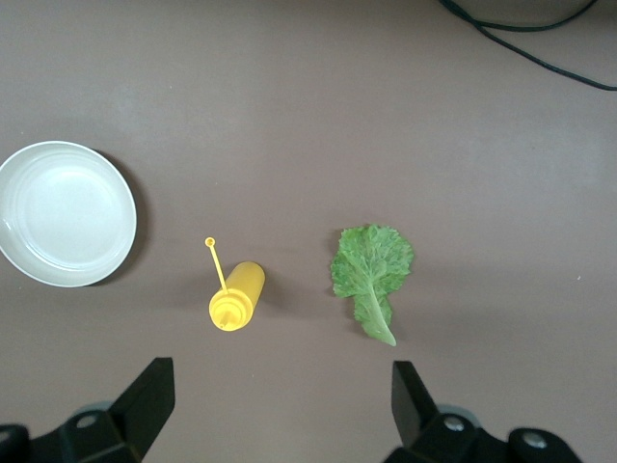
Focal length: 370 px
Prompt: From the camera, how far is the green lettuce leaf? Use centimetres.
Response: Depth: 52.3 centimetres.

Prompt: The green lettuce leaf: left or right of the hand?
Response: right

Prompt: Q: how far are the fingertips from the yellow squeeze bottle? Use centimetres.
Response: Estimated at 24.0 centimetres.

